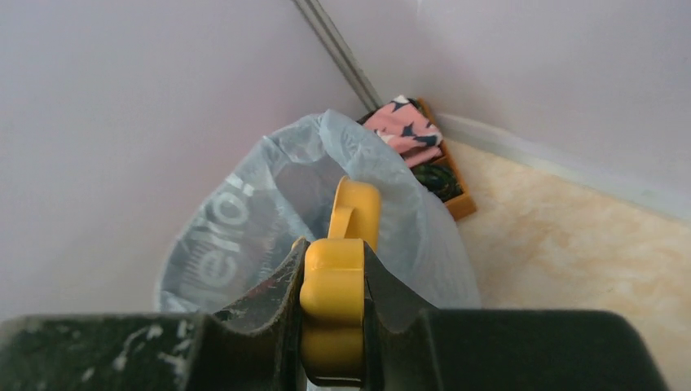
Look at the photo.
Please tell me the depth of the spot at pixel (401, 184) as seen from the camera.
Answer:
About 24.9 cm.
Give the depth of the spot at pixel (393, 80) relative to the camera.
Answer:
About 71.1 cm.
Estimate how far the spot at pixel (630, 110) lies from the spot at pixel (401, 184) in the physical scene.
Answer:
About 31.8 cm.
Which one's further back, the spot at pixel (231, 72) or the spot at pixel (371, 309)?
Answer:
The spot at pixel (231, 72).
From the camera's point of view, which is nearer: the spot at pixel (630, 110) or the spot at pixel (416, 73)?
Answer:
The spot at pixel (630, 110).
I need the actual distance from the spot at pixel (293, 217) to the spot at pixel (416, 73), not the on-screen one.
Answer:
About 39.0 cm.
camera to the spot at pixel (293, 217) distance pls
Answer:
About 39.3 cm.
